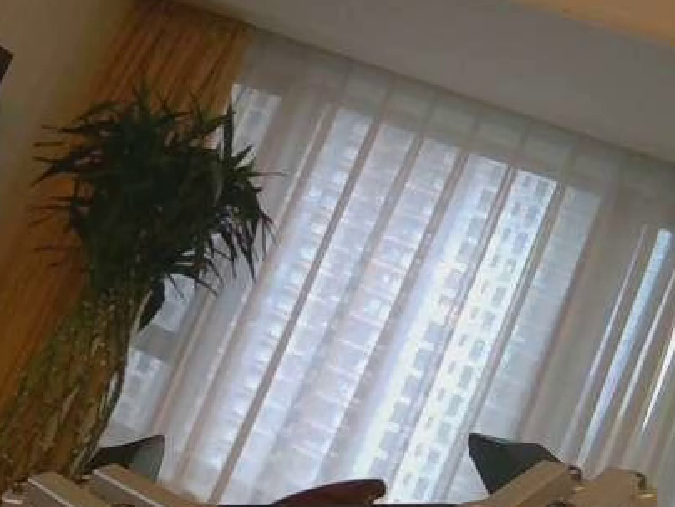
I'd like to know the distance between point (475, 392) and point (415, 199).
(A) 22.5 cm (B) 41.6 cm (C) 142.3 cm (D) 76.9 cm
D
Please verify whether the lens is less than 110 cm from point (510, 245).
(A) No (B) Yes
A
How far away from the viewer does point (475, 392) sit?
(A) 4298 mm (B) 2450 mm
B
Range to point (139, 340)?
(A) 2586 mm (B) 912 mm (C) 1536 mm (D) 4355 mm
A
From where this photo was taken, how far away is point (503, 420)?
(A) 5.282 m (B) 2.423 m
B
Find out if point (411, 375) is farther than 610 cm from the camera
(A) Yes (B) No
B
